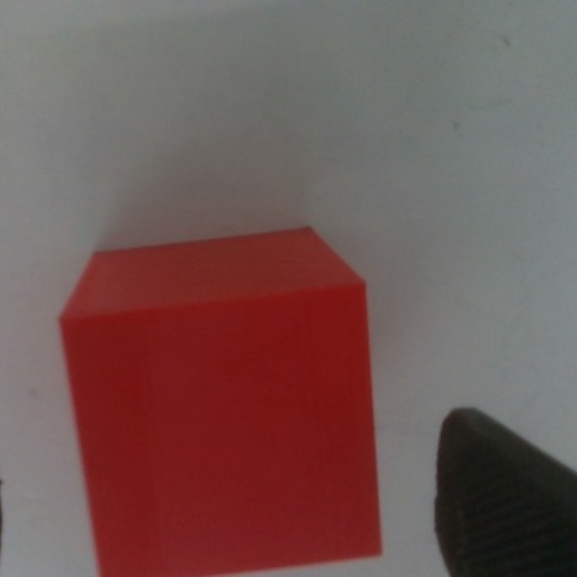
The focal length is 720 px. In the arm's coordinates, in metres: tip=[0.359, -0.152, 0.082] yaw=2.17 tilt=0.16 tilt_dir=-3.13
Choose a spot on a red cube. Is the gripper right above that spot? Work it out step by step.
Red cube: pixel (221, 399)
Where the gripper would land: (222, 464)
Offset right in the image ≈ 0.000 m
Offset up in the image ≈ 0.011 m
Image right, in the arm's axes = (cos(yaw), sin(yaw)) = (cos(2.17), sin(2.17)) = (-0.564, 0.826)
Image up, in the arm's axes = (-sin(yaw), cos(yaw)) = (-0.826, -0.564)
Move = offset right × image right + offset up × image up = 0.000 × (-0.564, 0.826) + 0.011 × (-0.826, -0.564) = (-0.009, -0.006) m
New position = tip + move = (0.359, -0.152) + (-0.009, -0.006) = (0.350, -0.158) m
Length of the move = √((-0.009)² + (-0.006)²) = 0.011 m
Lined up (within 0.02 m)? 0.011 < 0.02, so yes
